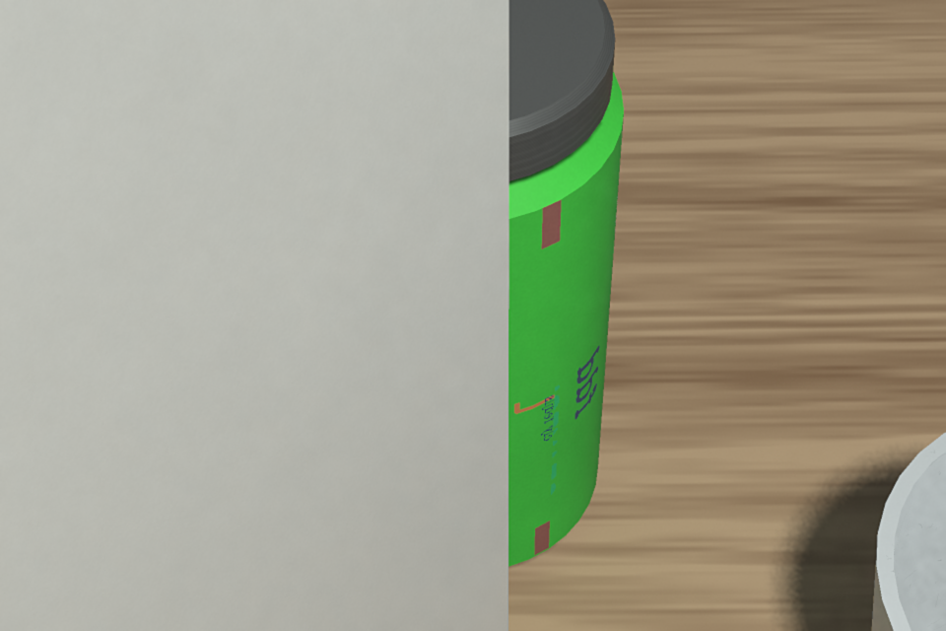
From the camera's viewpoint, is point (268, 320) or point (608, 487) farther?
point (608, 487)

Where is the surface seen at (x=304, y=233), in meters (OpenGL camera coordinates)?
(-0.022, 0.011, -0.219)

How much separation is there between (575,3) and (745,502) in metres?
0.154

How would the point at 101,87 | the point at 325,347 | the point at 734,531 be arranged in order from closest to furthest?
the point at 101,87, the point at 325,347, the point at 734,531

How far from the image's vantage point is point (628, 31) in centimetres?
53.4

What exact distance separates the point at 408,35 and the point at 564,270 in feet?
0.381

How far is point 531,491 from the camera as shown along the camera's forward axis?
14.85 inches

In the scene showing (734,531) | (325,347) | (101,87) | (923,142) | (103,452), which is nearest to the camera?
(101,87)

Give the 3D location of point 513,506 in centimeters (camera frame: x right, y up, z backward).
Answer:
(0.9, -4.4, -37.9)

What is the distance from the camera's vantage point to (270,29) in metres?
0.192

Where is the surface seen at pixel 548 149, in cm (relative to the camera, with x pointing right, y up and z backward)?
(1.4, 3.0, -30.1)

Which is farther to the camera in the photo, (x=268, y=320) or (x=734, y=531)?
(x=734, y=531)

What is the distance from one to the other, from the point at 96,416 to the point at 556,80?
129mm

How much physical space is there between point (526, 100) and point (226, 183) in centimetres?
10.8

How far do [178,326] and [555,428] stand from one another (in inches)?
6.64

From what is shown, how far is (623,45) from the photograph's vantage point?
53.0cm

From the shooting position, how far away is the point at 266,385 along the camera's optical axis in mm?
231

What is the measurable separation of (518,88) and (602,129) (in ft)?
0.081

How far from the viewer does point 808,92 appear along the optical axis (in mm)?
514

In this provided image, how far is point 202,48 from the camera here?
18.4 cm

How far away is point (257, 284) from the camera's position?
216 millimetres

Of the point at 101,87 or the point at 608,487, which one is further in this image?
the point at 608,487

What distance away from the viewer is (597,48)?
30.6 centimetres
